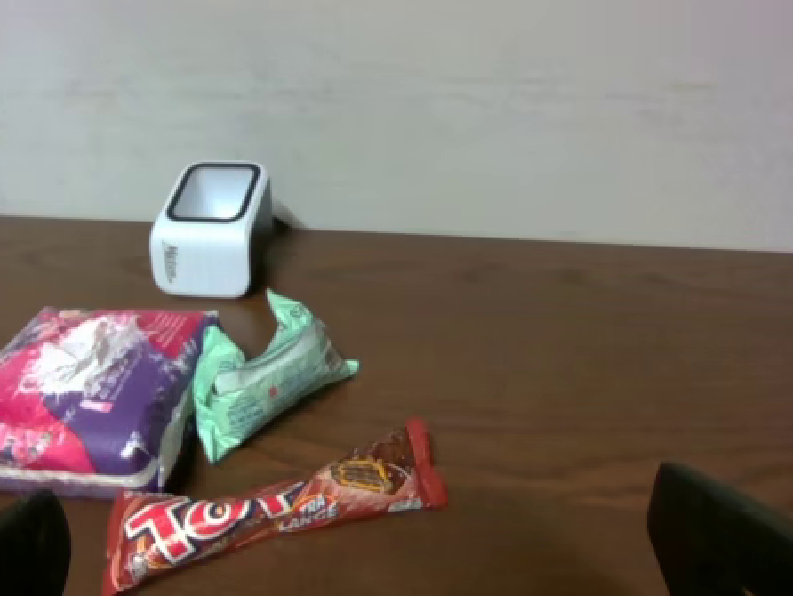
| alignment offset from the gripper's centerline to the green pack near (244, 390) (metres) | left: 0.057 and down: 0.102 |
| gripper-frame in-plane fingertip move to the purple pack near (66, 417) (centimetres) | left: 14.0 and down: 9.4 |
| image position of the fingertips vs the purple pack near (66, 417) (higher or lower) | lower |
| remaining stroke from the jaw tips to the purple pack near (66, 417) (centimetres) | 16.8 |
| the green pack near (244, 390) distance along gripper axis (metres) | 0.208 |
